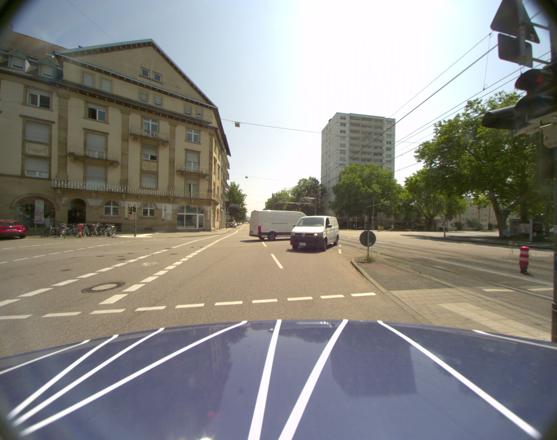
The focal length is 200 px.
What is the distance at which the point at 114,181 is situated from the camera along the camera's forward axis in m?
23.0

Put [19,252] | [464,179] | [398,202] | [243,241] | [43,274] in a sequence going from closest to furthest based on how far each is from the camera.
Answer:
[43,274] → [19,252] → [243,241] → [464,179] → [398,202]

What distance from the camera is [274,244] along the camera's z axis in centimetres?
1457

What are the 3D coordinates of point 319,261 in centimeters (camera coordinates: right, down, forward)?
(173, 170, 850)

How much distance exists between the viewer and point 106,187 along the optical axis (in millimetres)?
22454

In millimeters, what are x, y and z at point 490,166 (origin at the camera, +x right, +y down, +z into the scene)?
(24758, -6546, 23019)

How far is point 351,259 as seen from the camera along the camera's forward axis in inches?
356

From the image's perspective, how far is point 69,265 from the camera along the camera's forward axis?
25.3ft

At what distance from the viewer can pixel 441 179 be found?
2582 centimetres

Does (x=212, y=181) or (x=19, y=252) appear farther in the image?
(x=212, y=181)

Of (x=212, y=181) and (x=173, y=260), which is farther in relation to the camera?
(x=212, y=181)

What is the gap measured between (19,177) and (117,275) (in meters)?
24.5

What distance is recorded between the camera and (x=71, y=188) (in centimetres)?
2095

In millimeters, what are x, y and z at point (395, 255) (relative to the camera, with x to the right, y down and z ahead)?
(6018, 1748, 10111)

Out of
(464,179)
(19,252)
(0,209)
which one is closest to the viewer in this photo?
(19,252)

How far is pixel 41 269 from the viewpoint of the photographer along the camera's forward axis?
7047 millimetres

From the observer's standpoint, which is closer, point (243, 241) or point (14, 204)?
point (243, 241)

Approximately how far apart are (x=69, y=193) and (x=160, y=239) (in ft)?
38.3

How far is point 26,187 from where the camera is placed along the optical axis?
19.2m

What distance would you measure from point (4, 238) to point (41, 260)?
1209 cm

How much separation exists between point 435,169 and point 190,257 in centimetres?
3825

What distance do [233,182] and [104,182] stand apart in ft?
129

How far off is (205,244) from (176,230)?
14606mm
